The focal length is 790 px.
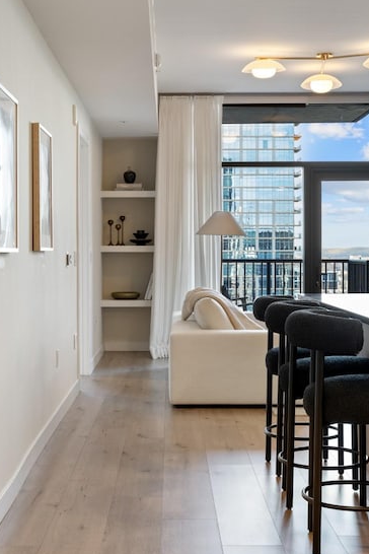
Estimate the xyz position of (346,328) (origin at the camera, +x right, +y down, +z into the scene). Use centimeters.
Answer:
(60, 19, 298)

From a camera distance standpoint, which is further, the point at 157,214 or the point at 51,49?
the point at 157,214

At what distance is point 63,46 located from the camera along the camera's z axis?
4895 millimetres

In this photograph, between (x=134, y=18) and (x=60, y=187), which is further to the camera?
(x=60, y=187)

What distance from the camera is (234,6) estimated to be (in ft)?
17.9

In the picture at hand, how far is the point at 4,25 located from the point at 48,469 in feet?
7.35

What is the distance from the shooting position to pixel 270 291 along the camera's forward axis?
8.75 metres

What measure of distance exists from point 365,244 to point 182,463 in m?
5.00

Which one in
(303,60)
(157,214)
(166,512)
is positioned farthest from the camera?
(157,214)

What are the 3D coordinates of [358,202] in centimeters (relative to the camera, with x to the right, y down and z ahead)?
(190, -81, 870)

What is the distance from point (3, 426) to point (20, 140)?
1.42 metres

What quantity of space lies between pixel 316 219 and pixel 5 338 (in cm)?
565

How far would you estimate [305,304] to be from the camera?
4.14 meters

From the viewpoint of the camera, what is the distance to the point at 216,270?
8.50 metres

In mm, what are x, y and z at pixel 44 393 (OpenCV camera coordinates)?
(-840, 694, 4732)

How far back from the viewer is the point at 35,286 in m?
4.46

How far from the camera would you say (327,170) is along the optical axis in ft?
28.7

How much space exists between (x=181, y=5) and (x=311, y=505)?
3.58 meters

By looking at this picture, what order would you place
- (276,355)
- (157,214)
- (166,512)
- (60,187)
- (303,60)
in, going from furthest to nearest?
(157,214) → (303,60) → (60,187) → (276,355) → (166,512)

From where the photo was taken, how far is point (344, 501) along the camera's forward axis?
364 centimetres

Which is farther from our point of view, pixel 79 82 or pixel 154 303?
pixel 154 303

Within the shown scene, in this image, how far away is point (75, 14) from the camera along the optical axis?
4.25 meters

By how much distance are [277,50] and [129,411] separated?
3.23 meters
